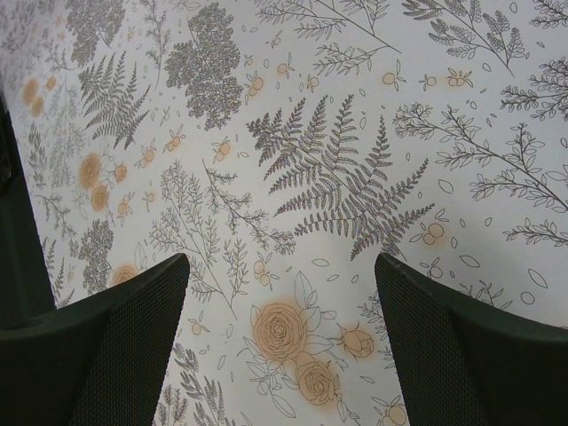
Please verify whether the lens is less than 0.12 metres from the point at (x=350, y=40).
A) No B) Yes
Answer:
A
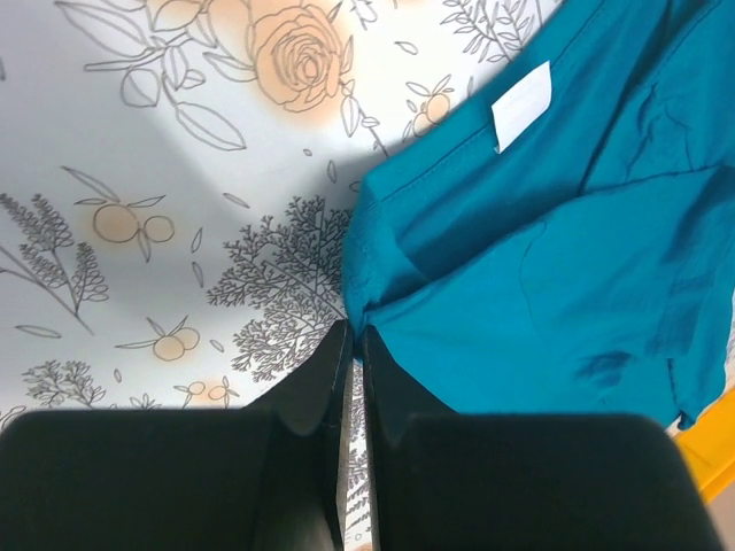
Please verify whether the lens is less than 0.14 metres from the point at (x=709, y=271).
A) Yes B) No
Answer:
B
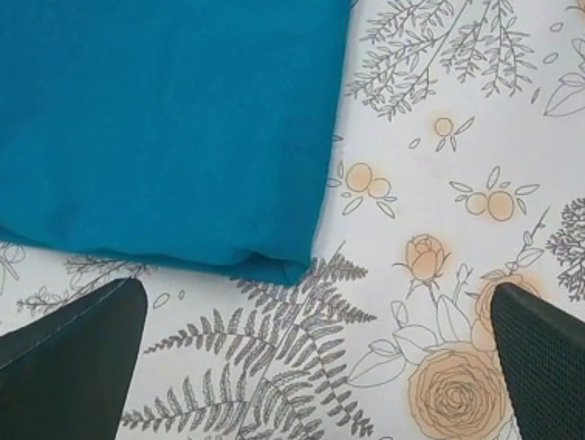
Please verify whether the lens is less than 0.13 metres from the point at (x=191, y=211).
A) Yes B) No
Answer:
B
